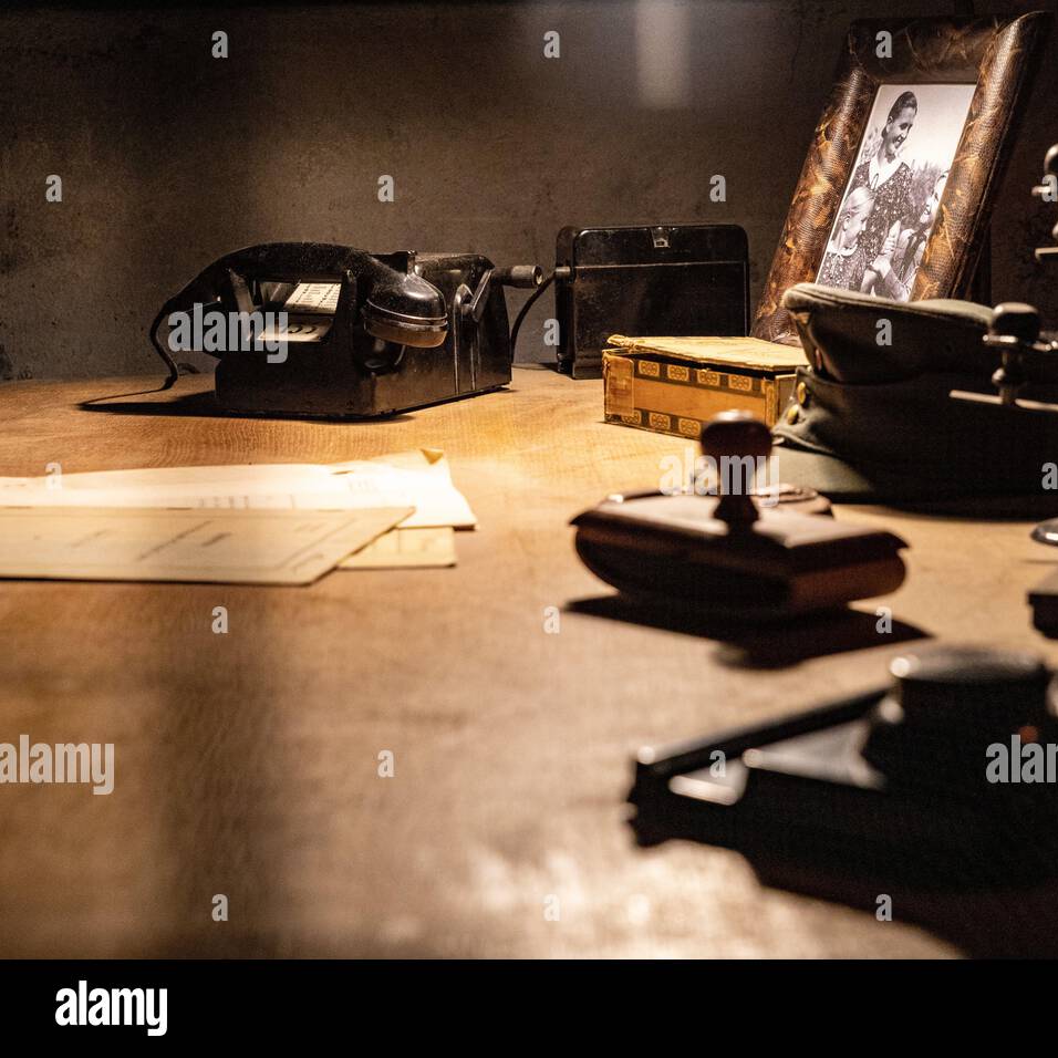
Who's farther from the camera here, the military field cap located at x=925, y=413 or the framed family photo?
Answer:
The framed family photo
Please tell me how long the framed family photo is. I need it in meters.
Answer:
0.30 m
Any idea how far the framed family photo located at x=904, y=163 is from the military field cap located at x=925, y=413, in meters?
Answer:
0.43 m
